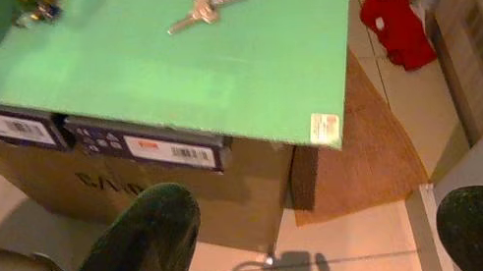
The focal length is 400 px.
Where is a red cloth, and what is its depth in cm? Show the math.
Pixel: (403, 37)
Opposite edges: (380, 41), (418, 17)
Apparent size = sqrt((418 - 380)**2 + (41 - 17)**2) = 45 px
Actual size ~ 11.3 cm
Depth = focal length * actual size / apparent size = 400 * 11.3 / 45 = 100.4 cm
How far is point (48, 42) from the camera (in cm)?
34.9
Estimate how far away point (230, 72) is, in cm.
34.7
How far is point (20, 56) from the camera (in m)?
0.341
